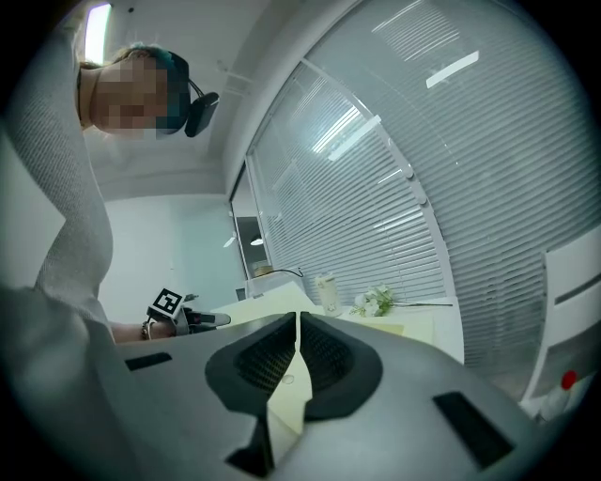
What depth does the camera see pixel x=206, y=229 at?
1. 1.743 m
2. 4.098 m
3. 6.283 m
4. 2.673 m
1
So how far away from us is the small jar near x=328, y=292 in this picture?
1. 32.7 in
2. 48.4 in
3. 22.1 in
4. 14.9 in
3
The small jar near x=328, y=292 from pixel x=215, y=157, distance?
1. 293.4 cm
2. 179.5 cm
1
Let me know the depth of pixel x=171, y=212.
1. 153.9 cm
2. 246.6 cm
1
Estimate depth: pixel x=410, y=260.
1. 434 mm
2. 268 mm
1
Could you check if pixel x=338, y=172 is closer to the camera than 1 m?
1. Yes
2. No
1
